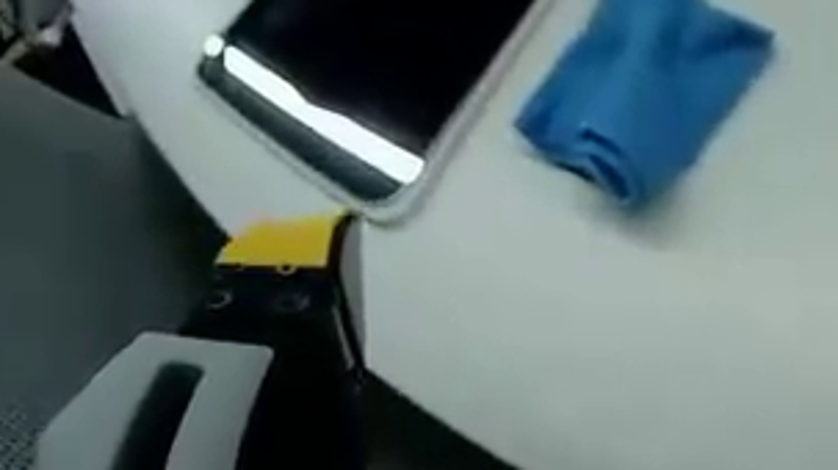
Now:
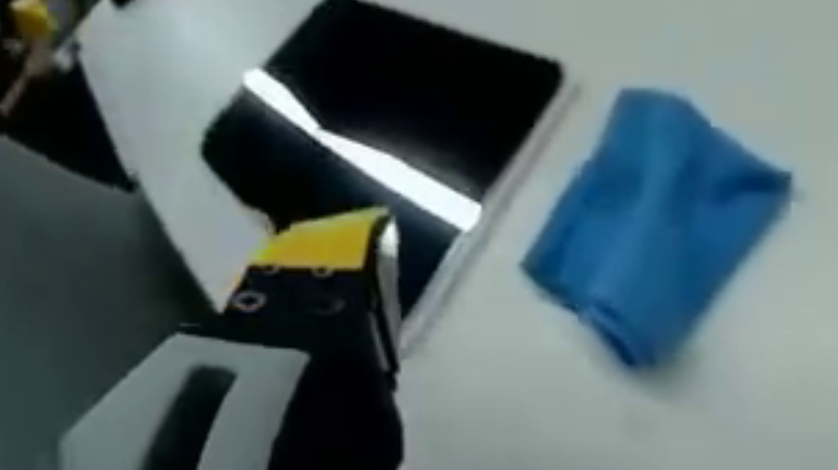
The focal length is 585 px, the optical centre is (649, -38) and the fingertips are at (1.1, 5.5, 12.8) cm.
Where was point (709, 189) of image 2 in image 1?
[694, 42]
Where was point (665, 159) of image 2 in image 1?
[651, 18]
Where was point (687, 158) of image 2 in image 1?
[672, 18]
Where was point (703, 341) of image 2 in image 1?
[693, 181]
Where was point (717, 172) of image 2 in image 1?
[702, 28]
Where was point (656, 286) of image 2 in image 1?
[646, 127]
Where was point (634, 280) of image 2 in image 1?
[626, 115]
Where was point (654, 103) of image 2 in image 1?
out of view
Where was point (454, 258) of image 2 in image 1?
[450, 129]
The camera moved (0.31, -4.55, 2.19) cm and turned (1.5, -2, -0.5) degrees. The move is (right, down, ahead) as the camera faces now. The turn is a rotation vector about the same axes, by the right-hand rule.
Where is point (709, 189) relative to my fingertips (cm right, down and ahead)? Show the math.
Same point in image 1: (694, 42)
Lens distortion: too large to triangulate
Depth ≈ 20.7 cm
Right of the camera ≈ 2.3 cm
Down from the camera ≈ 8.5 cm
From the fingertips = (right, down, depth) - fingertips = (2.3, 8.5, 20.7) - (1.1, 5.5, 12.8) = (1.2, 3.0, 7.9) cm
Would closing now pinch that exact spot? no
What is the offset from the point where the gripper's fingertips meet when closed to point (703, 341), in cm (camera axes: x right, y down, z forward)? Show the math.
Same point in image 1: (693, 181)
Lens distortion: too large to triangulate
Depth ≈ 17.3 cm
Right of the camera ≈ 1.9 cm
Down from the camera ≈ 13.3 cm
From the fingertips = (right, down, depth) - fingertips = (1.9, 13.3, 17.3) - (1.1, 5.5, 12.8) = (0.8, 7.8, 4.5) cm
Would closing now pinch that exact spot? no
